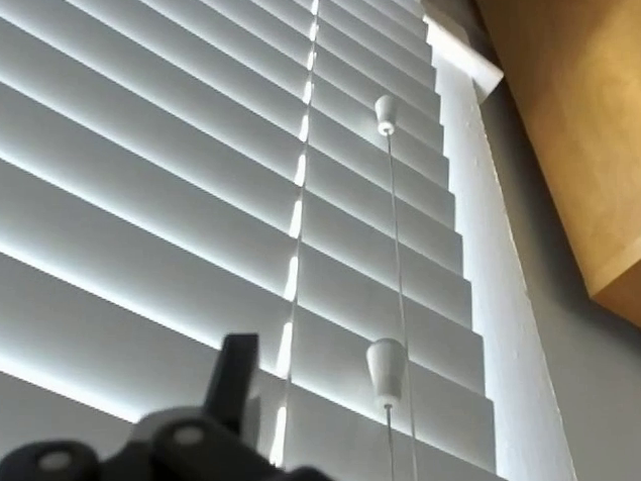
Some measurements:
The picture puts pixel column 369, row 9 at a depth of 616 millimeters.
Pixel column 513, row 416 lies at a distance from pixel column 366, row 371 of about 157 millimeters.
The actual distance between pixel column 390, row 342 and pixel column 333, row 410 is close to 56 millimeters.
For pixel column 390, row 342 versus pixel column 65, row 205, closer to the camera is pixel column 65, row 205.
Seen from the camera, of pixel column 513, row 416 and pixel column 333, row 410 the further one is pixel column 513, row 416.
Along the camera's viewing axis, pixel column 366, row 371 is 326 millimeters out.
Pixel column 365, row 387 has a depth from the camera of 319 millimeters.
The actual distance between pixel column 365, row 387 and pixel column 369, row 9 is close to 389 millimeters.
